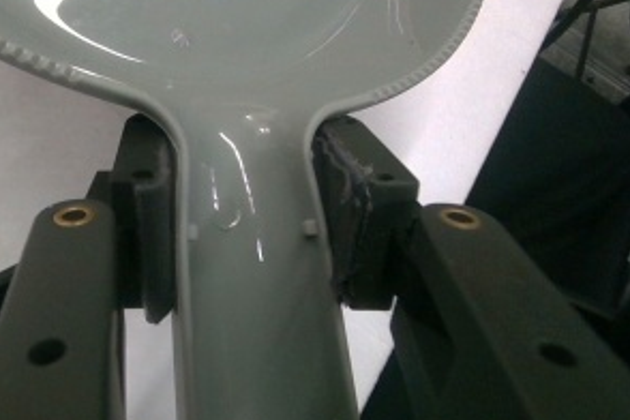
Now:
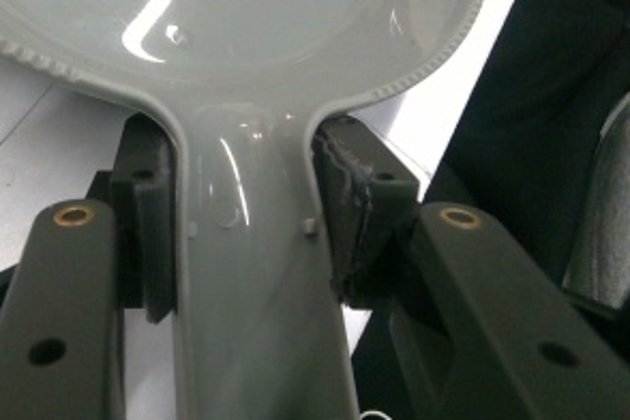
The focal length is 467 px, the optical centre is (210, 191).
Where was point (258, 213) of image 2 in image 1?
moved
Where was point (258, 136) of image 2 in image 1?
moved
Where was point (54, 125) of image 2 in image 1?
hidden
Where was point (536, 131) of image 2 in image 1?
[561, 255]
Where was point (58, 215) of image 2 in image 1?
on the gripper
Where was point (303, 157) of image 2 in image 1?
moved
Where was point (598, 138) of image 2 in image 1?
[625, 264]
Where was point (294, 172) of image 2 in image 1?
moved
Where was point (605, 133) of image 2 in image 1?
out of view
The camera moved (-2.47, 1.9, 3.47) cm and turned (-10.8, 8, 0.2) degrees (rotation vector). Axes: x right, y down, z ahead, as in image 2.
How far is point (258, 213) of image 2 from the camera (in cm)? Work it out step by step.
Match in image 1: it moved, so can't triangulate
Estimated depth ~ 9.2 cm
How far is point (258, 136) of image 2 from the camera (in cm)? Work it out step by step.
Match in image 1: it moved, so can't triangulate
Estimated depth ~ 9.8 cm
